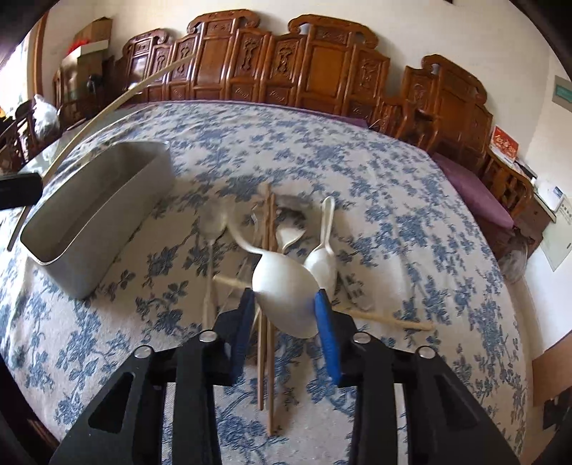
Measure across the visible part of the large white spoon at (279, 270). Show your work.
Real size ≈ 3.0 cm
Endpoints: (252, 282), (299, 263)
Size in pixels = √((299 − 252)² + (282 − 263)²) = 51 px
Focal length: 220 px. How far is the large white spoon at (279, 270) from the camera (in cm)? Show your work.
Distance = focal length × real size / size in pixels = 220 × 3.0 / 51 = 12.9 cm
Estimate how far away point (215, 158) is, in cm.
31.7
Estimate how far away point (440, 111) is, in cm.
89.6
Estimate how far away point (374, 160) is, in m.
0.399
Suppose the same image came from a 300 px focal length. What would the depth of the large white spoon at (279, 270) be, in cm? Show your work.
Distance = focal length × real size / size in pixels = 300 × 3.0 / 51 = 17.6 cm
